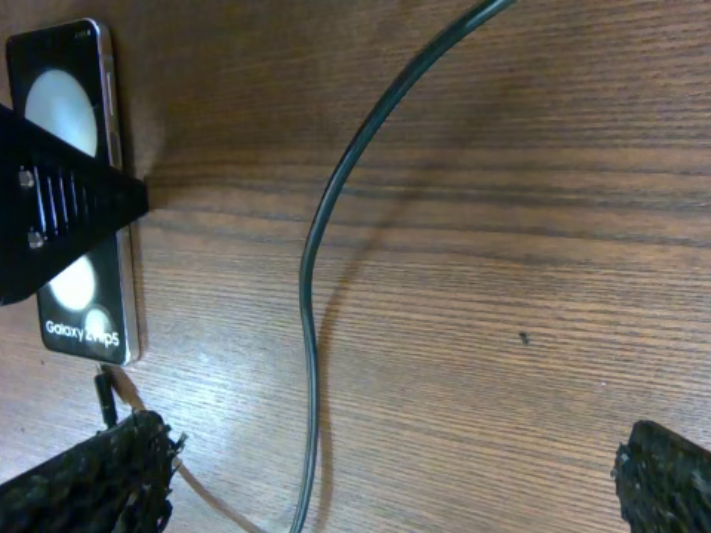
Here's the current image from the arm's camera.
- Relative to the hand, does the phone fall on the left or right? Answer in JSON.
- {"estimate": "left"}
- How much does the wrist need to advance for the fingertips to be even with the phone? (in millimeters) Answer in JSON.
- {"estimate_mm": 173}
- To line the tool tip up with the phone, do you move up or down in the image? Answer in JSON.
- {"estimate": "up"}
